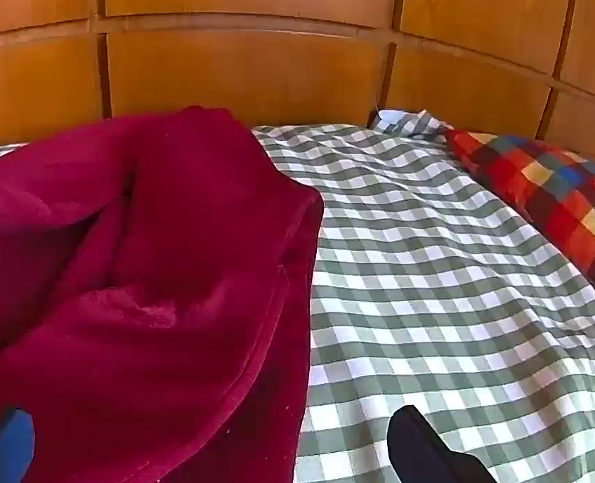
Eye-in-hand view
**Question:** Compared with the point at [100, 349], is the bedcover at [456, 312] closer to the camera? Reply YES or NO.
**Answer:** NO

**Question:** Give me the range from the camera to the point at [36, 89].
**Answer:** Looks like 46.3 centimetres.

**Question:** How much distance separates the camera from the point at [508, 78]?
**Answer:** About 67.0 centimetres from the camera.

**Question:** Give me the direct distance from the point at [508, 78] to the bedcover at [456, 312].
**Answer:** approx 55.8 centimetres

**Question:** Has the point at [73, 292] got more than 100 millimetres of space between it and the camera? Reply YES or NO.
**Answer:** YES

